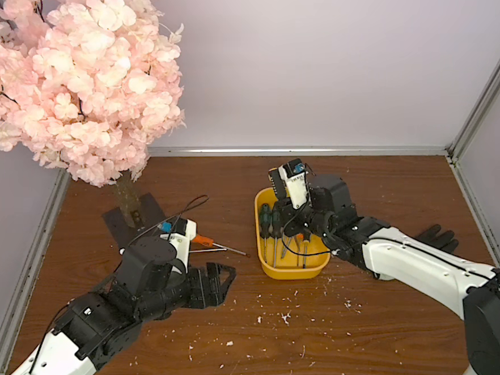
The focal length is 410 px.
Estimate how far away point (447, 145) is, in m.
1.268
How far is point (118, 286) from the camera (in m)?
0.547
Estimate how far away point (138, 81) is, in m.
0.609
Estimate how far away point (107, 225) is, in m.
1.071
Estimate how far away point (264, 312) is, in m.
0.917
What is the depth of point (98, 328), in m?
0.501
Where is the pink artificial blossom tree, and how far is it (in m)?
(81, 77), 0.591 m
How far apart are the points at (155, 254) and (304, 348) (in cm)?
47.6
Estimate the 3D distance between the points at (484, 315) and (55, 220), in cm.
100.7
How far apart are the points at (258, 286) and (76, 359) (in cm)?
54.1
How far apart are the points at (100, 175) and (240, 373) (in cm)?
48.4
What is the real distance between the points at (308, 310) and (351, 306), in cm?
9.9
